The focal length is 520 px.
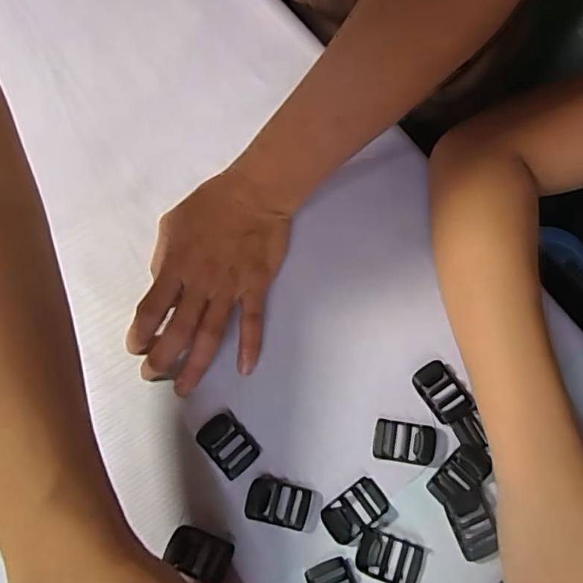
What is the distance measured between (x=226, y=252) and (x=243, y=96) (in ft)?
0.499

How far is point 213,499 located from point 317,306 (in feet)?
0.463

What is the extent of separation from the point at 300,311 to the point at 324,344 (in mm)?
29

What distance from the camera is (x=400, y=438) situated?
1.060ft

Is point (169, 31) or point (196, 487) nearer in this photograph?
point (196, 487)

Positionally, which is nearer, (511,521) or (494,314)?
(511,521)

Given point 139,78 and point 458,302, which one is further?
point 139,78

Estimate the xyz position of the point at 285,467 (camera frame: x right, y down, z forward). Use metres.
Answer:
(-0.003, 0.112, 0.331)

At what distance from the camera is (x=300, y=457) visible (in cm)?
33.2

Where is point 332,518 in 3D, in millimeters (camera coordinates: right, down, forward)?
(26, 139, 316)

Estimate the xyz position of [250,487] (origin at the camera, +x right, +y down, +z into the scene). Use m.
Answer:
(-0.025, 0.122, 0.326)

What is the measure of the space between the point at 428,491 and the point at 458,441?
0.036 m

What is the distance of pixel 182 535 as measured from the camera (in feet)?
1.047

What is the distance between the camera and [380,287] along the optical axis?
371 millimetres

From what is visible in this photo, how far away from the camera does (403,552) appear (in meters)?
0.305

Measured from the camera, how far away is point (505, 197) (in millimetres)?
306

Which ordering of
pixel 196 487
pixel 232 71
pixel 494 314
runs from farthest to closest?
pixel 232 71 → pixel 196 487 → pixel 494 314

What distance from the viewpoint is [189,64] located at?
1.504ft

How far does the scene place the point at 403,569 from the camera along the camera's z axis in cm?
30.2

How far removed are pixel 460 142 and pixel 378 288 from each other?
0.384 ft

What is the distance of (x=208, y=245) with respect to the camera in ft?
1.150

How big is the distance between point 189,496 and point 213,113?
287 mm

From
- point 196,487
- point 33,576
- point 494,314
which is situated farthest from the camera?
point 196,487
